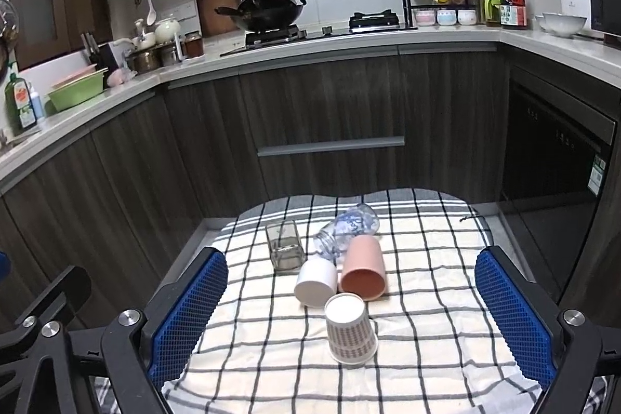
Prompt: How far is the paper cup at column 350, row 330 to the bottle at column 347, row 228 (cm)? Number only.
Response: 23.8

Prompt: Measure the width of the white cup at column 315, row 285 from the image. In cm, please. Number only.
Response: 6.3

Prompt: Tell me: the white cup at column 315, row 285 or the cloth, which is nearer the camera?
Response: cloth

